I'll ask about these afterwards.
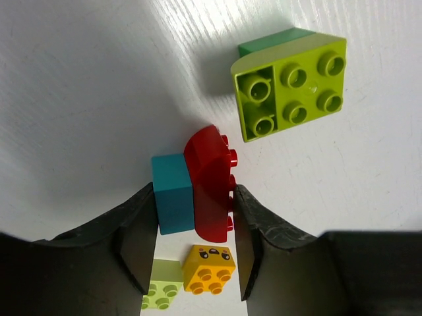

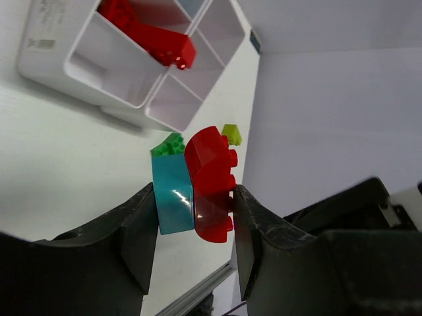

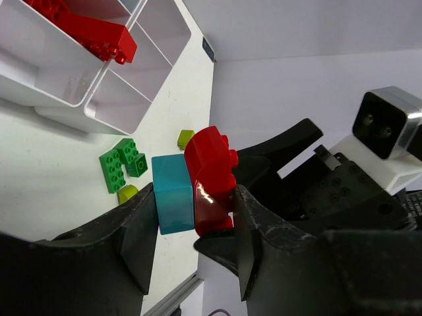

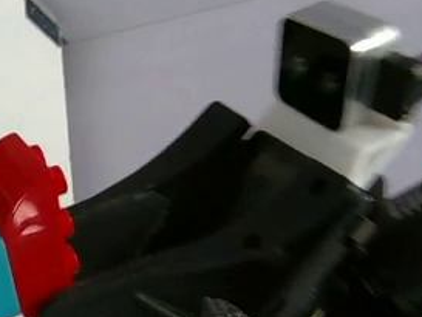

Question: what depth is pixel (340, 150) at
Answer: 10.4 inches

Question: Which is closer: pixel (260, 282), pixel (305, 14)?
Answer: Pixel (260, 282)

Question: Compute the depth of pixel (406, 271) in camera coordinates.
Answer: 11.6 inches

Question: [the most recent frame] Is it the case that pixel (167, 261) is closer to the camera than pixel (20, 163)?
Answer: No

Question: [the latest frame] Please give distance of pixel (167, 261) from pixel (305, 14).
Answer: 4.9 inches

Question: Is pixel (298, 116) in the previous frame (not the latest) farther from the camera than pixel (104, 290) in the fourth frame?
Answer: Yes

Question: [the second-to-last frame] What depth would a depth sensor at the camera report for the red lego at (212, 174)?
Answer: 5.0 inches

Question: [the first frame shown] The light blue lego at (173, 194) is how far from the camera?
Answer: 5.1 inches

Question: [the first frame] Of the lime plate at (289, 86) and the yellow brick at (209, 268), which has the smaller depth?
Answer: The lime plate

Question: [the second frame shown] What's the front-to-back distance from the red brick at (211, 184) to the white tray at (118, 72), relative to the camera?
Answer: 6.5 inches

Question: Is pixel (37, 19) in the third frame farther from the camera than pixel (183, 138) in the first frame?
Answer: Yes

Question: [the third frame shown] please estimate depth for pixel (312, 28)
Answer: 26.5 inches

